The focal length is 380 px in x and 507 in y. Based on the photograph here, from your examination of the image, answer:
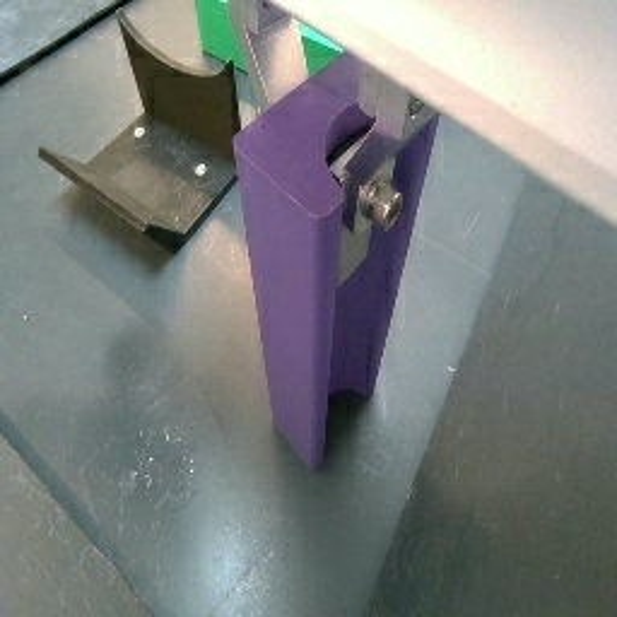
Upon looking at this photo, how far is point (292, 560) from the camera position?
0.194 m

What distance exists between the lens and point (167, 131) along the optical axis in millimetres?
344

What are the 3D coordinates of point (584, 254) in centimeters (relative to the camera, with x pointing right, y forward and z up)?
(16.1, 21.2, 2.3)

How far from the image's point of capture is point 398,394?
0.766 feet

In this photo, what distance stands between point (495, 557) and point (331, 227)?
122 mm

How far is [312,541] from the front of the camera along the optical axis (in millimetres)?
198

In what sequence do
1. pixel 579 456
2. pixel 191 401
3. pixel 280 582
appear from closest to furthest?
pixel 579 456 → pixel 280 582 → pixel 191 401

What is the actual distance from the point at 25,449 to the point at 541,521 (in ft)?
0.888

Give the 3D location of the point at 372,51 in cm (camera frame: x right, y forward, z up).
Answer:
(1.4, 7.6, 3.9)

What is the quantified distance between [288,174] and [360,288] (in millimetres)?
80

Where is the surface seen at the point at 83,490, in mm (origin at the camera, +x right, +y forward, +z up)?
(-124, 212, -78)

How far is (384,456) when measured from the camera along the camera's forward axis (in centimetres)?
21.7

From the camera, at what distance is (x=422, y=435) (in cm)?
22.2

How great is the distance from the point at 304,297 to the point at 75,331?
20.3 cm

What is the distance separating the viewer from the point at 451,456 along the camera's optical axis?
0.636 ft

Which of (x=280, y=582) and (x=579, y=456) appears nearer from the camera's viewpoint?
(x=579, y=456)

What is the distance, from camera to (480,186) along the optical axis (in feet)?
1.029

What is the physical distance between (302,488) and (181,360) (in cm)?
10.1

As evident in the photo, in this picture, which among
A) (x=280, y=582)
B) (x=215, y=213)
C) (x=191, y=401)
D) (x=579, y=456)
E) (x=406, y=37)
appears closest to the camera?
(x=406, y=37)

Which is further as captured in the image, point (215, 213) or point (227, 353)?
point (215, 213)

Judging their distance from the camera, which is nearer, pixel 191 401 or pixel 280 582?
pixel 280 582

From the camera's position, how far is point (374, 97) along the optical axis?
11.9 cm

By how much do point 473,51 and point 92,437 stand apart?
0.242 m
